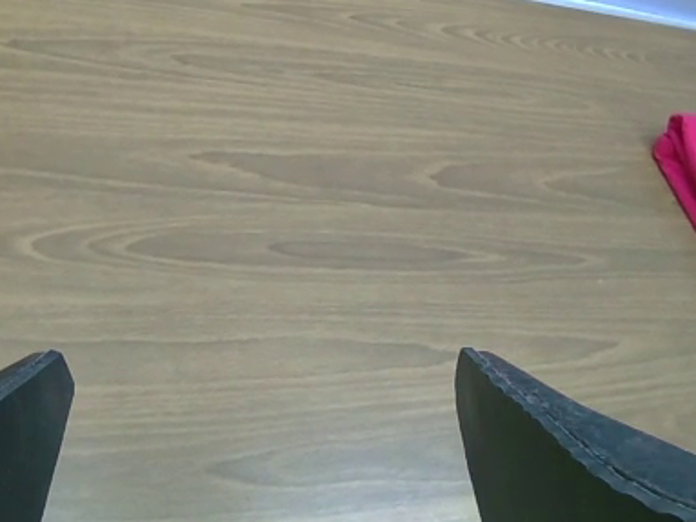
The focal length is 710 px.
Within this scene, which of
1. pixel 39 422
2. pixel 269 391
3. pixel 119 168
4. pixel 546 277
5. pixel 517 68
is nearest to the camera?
pixel 39 422

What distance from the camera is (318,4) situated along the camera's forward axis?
0.627m

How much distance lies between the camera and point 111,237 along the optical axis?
1.450ft

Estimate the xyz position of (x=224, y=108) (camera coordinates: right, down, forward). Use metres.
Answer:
(-0.093, -0.113, 0.529)

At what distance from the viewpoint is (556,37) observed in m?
0.727

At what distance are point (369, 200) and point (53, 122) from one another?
0.753ft

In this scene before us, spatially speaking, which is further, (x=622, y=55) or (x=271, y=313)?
(x=622, y=55)

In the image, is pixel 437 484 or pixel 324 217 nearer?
pixel 437 484

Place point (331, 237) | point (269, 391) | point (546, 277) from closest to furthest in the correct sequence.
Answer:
point (269, 391) < point (331, 237) < point (546, 277)

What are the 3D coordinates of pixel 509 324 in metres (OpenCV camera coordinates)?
(0.115, 0.046, 0.521)

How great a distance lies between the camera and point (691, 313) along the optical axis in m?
0.593

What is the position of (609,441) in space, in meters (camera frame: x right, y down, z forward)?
(0.034, 0.024, 0.095)

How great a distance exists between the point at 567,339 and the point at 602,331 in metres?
0.034

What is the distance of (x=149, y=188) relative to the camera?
47.0 cm

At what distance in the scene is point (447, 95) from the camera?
625 mm

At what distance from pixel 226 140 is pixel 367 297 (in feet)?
0.502

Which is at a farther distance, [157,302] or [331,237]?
[331,237]

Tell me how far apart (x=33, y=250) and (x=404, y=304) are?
0.804ft

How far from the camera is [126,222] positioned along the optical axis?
451mm

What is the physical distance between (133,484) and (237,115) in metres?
0.280

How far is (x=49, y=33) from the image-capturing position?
50.7 cm

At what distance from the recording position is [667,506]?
0.072 m

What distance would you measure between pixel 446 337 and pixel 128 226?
0.743 feet
